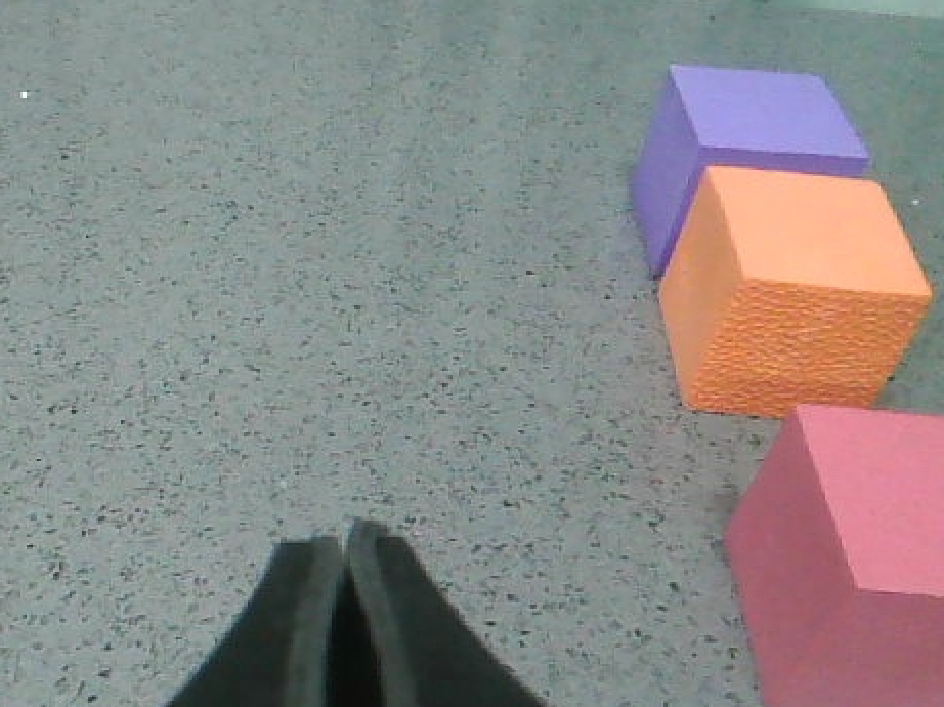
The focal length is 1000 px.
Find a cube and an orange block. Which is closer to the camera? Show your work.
Cube: at (859, 542), depth: about 23.8 cm
Orange block: at (795, 289), depth: about 31.0 cm
Compare the depths: 23.8 < 31.0
Closer: cube
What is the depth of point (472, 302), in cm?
38.5
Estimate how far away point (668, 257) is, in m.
0.395
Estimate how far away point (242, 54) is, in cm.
51.4
